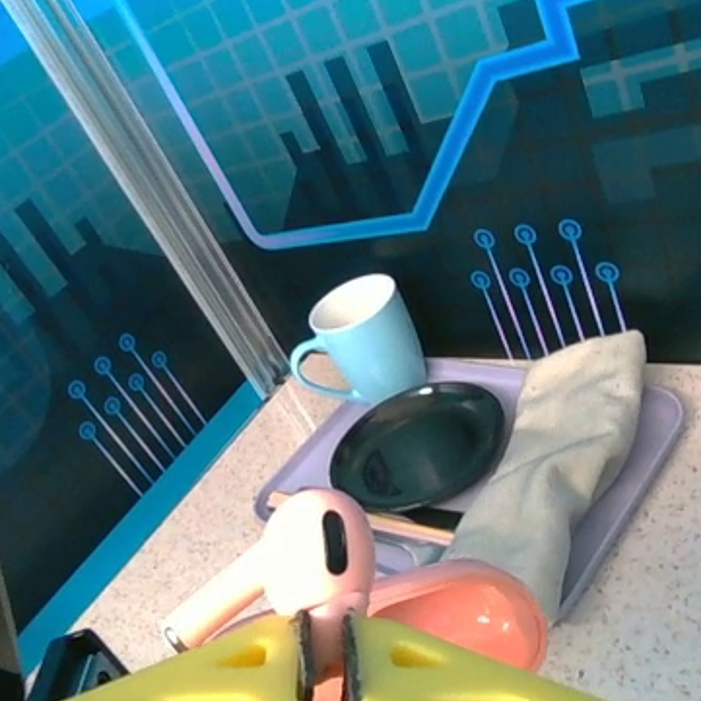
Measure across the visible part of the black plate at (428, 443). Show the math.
True span ≈ 14.7 cm
Opposite edges: (331, 477), (504, 419)
Span in the image = √((504 - 331)² + (477 - 419)²) = 182 px
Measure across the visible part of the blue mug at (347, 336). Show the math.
True span ≈ 10.9 cm
Opposite edges: (330, 292), (374, 402)
Span in the image = √((374 - 330)² + (402 - 292)²) = 118 px
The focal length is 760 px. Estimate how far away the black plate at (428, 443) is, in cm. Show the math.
Depth = focal length · true span / span in the image = 760 · 14.7 / 182 = 61.4 cm
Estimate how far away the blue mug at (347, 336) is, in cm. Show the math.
Depth = focal length · true span / span in the image = 760 · 10.9 / 118 = 70.2 cm
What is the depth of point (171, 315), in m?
0.832
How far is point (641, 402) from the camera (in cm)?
55.2
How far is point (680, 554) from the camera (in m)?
0.454
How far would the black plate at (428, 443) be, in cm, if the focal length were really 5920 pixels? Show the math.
Depth = focal length · true span / span in the image = 5920 · 14.7 / 182 = 478.2 cm
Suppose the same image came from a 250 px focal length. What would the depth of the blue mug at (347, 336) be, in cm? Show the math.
Depth = focal length · true span / span in the image = 250 · 10.9 / 118 = 23.1 cm
